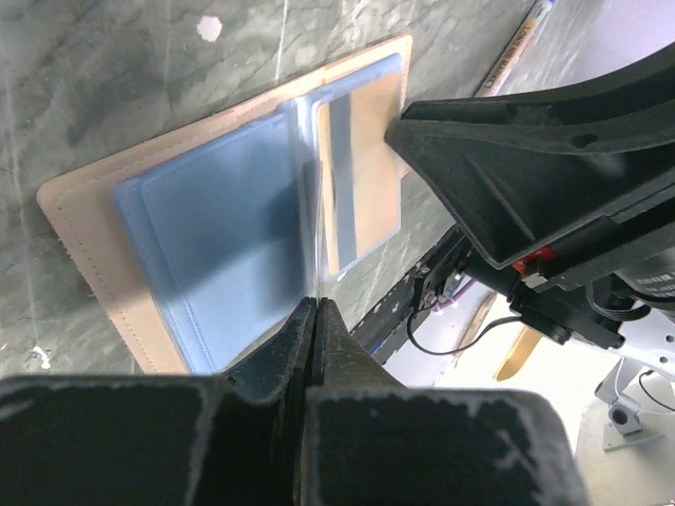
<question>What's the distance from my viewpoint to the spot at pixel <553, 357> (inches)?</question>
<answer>37.0 in.</answer>
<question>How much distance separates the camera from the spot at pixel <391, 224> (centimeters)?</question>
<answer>24.3 cm.</answer>
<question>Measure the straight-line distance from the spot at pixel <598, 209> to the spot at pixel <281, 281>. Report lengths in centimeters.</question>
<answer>12.8 cm.</answer>
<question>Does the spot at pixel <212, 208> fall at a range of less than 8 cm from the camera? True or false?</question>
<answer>False.</answer>
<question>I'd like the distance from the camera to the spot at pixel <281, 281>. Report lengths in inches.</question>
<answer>7.2 in.</answer>
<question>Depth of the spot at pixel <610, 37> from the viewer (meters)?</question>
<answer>0.484 m.</answer>
